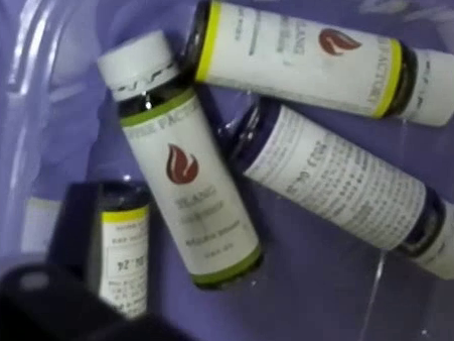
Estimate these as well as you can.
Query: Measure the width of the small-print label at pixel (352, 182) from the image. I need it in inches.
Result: 0.9
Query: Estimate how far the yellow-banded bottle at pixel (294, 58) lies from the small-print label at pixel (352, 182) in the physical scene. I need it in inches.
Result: 1.6
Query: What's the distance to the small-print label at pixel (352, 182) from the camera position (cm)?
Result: 21.5
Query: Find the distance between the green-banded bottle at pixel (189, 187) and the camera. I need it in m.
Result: 0.218
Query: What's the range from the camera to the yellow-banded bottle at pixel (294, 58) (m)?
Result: 0.208
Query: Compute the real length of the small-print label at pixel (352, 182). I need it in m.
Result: 0.051
